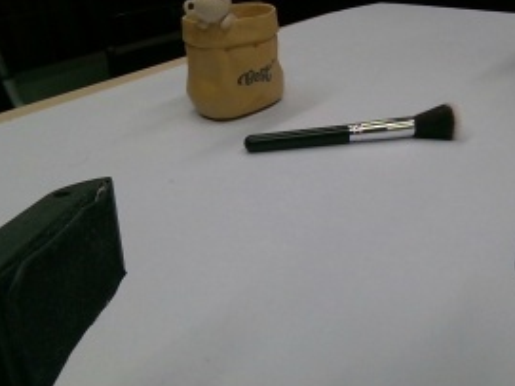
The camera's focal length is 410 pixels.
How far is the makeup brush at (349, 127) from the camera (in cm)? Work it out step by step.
Real span ≈ 13.9 cm
Edge pixels: (256, 134), (455, 121)
Span in the image = √((455 − 256)² + (134 − 121)²) = 199 px
Depth = focal length × real span ÷ span in the image = 410 × 13.9 ÷ 199 = 28.6 cm
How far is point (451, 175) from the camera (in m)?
0.252
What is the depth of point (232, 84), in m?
0.328
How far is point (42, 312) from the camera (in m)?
0.065
